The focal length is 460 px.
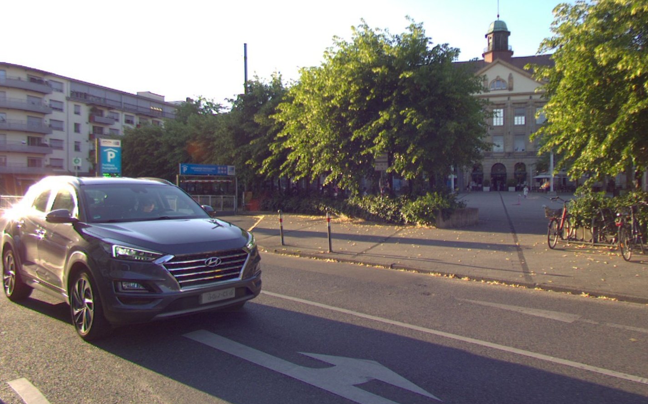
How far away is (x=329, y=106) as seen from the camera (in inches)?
740

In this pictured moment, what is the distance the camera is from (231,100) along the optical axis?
29.1 metres

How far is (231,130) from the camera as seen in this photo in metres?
29.0

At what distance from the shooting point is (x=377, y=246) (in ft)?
39.8

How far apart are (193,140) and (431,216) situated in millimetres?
27466

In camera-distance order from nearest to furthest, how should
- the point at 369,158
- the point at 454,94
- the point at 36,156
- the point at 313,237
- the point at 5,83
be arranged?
the point at 313,237, the point at 454,94, the point at 369,158, the point at 5,83, the point at 36,156

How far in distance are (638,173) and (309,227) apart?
11.1 metres

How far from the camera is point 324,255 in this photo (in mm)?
10876

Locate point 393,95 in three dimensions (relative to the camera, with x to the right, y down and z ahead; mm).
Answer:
(2539, -3797, 16358)

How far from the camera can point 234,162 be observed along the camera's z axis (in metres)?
28.8

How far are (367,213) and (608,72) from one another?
10.6 m

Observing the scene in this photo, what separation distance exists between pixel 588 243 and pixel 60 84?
77.8m

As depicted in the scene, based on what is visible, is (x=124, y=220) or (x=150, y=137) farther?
(x=150, y=137)

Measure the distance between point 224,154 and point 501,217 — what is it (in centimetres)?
2102

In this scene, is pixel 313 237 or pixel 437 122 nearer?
pixel 313 237

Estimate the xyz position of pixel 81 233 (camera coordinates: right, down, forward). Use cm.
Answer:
(-256, 33, 506)

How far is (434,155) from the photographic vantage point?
1567 centimetres

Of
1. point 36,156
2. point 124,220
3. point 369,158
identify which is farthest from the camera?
point 36,156

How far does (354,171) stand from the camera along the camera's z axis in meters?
19.7

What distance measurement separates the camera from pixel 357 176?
63.4 feet

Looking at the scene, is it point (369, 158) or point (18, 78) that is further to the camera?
point (18, 78)

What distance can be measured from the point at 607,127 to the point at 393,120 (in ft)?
24.5

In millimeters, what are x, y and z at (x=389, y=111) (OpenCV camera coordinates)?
(2362, -3136, 16015)
